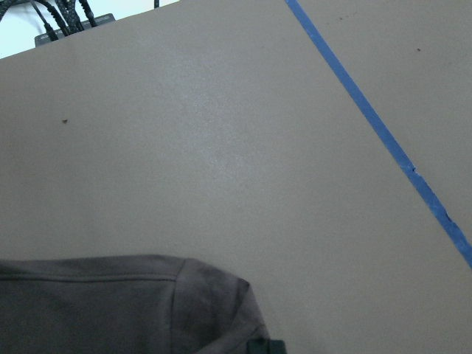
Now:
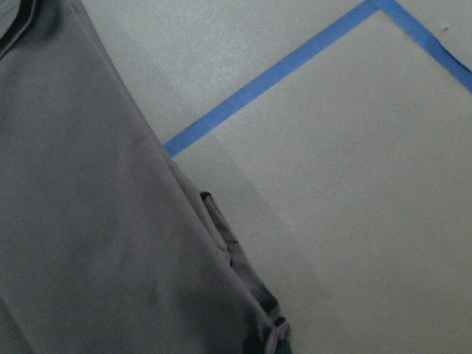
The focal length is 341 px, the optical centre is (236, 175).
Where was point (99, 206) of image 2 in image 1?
out of view
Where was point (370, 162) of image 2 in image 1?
out of view
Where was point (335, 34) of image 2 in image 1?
out of view
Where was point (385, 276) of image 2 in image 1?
out of view
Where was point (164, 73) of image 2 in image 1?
out of view
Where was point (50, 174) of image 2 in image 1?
out of view
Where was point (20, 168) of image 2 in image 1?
out of view
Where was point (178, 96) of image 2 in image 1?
out of view
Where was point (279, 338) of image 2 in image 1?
out of view
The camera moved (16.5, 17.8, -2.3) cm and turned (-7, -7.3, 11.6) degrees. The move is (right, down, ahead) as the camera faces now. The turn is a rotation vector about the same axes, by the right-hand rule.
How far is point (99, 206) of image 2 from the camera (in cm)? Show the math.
Same point in image 1: out of view, so can't triangulate
Depth: about 19.3 cm
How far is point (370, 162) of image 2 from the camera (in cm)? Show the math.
Same point in image 1: out of view, so can't triangulate
Depth: about 17.7 cm
